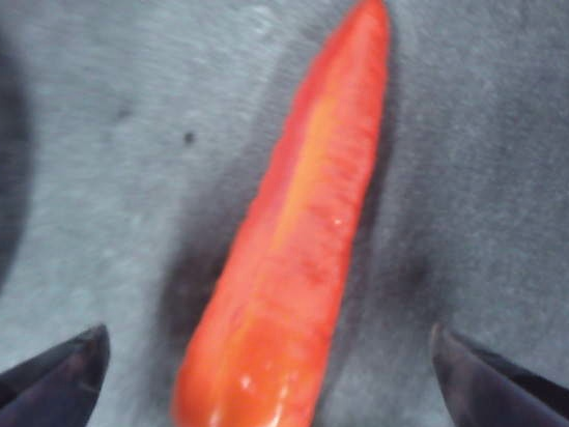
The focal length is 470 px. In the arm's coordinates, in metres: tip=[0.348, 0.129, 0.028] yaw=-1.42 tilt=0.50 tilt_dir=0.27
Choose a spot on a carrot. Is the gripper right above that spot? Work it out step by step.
Carrot: pixel (252, 370)
Going straight down, the gripper lands at: (273, 337)
Offset right in the image ≈ -0.004 m
Offset up in the image ≈ -0.007 m
Image right, in the arm's axes = (cos(yaw), sin(yaw)) = (cos(-1.42), sin(-1.42)) = (0.150, -0.989)
Image up, in the arm's axes = (-sin(yaw), cos(yaw)) = (0.989, 0.150)
Move = offset right × image right + offset up × image up = -0.004 × (0.150, -0.989) + (-0.007) × (0.989, 0.150) = (-0.008, 0.003) m
Target = tip + move = (0.348, 0.129) + (-0.008, 0.003) = (0.340, 0.132) m
Length of the move = √((-0.008)² + 0.003²) = 0.009 m
Lined up (within 0.02 m)? 0.009 < 0.02, so yes
